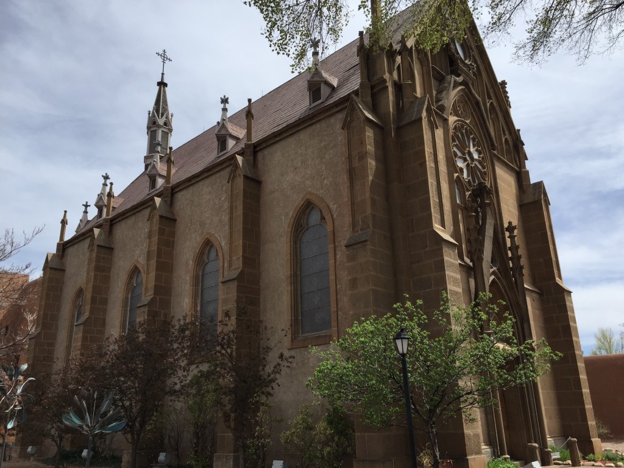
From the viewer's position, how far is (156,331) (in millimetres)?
16547

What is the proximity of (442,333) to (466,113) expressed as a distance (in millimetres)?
10009

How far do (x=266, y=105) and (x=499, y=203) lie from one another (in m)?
11.7

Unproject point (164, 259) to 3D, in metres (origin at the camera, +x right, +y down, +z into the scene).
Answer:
(-6.08, 1.07, 21.73)

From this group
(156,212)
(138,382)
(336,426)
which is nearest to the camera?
(336,426)

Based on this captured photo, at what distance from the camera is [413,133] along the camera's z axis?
15.1 m

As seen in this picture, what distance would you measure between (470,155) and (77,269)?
2183 centimetres

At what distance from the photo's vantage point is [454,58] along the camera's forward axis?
19.5 m

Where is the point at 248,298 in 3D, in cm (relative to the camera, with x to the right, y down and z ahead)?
(-204, 208, 1702)

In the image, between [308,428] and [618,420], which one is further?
[618,420]

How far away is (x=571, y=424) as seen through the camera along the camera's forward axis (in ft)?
57.9

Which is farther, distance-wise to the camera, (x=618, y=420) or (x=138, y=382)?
(x=618, y=420)

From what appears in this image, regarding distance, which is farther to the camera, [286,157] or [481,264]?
[286,157]

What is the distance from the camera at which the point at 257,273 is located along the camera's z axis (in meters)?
17.7

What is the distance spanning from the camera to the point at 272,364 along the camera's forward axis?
53.6 ft

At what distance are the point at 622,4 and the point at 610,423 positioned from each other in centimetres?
2052

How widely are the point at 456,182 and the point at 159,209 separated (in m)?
12.1

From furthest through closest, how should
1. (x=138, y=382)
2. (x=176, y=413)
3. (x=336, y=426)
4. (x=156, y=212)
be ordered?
(x=156, y=212), (x=176, y=413), (x=138, y=382), (x=336, y=426)

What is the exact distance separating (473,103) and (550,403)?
11.0 metres

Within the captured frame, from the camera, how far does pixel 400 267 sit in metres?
14.0

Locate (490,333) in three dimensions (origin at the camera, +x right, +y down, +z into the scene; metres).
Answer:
(4.76, 2.66, 14.05)

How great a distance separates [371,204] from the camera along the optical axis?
46.1ft

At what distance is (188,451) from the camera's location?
17953 mm
